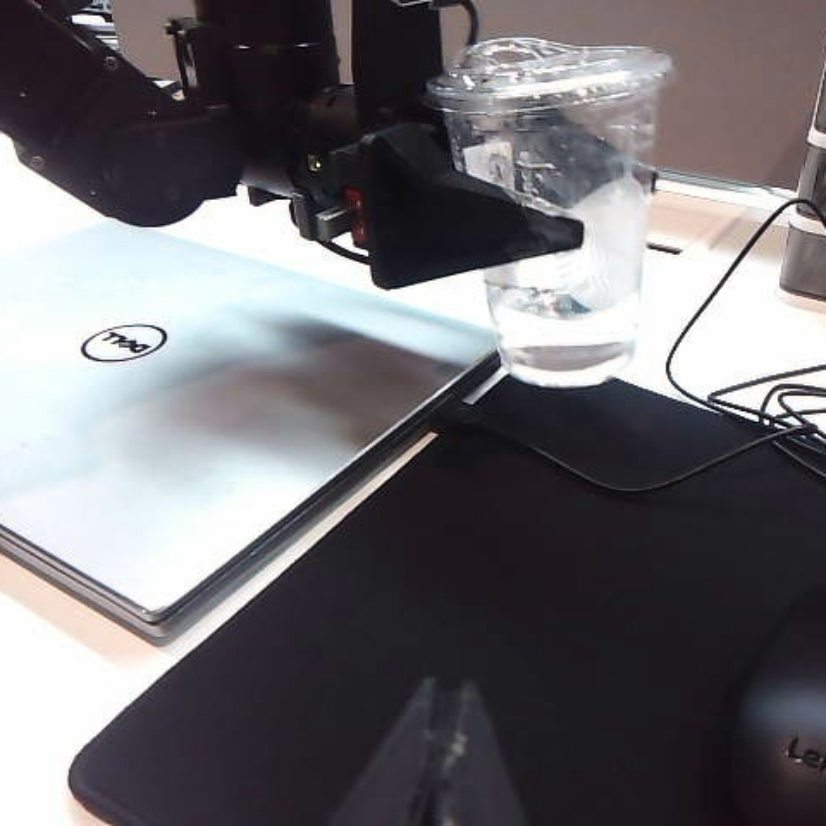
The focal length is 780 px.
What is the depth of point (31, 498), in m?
0.301
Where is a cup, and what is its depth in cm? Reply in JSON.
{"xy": [551, 121], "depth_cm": 27.1}
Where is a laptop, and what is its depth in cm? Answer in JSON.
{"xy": [179, 400], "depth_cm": 35.8}
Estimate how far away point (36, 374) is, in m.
0.374
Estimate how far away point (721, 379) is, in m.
0.423
